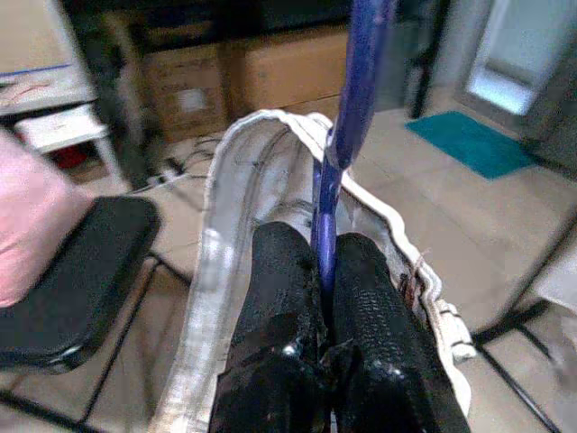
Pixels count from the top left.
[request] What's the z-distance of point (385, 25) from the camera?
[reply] It's about 2.3 inches away.
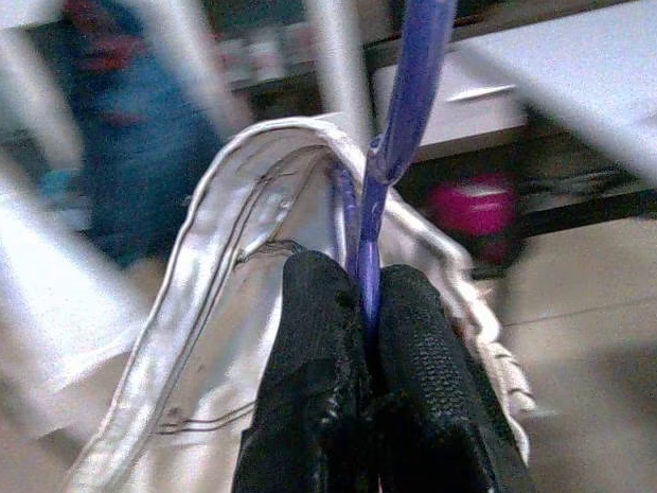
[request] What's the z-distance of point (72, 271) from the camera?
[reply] It's about 15.1 inches away.
